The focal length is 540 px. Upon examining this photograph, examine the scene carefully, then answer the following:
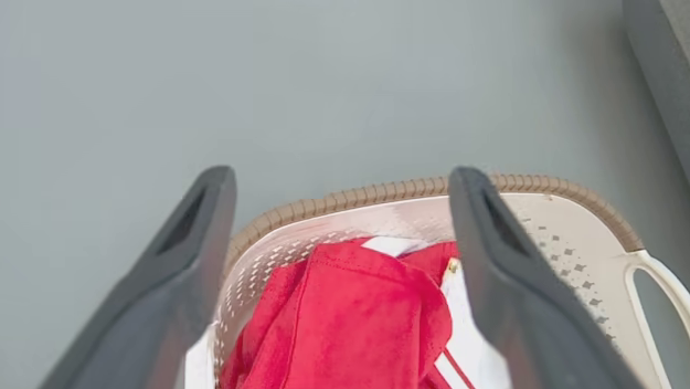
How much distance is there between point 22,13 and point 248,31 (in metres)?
0.19

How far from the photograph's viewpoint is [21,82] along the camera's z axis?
1.360 feet

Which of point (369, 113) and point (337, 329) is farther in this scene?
point (369, 113)

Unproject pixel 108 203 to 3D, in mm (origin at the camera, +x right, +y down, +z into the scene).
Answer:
(-181, 7, 408)

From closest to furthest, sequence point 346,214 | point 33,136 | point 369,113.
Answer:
1. point 346,214
2. point 33,136
3. point 369,113

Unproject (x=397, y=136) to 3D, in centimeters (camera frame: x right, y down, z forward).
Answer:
(4.8, -5.4, 49.9)

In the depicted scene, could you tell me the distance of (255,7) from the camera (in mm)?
498

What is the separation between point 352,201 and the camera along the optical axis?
0.32 m

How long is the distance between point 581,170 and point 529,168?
0.06 m

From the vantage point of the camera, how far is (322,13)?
0.52 metres

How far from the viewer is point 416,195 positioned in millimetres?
328

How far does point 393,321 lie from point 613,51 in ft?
1.51

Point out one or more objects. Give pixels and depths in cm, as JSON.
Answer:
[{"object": "laundry basket", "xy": [577, 228], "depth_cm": 36.5}]

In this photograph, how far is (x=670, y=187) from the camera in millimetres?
570

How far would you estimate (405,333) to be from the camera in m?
0.34

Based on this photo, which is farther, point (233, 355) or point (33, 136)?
point (33, 136)

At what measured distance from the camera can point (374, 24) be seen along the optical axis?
20.92 inches

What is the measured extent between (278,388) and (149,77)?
0.28 meters
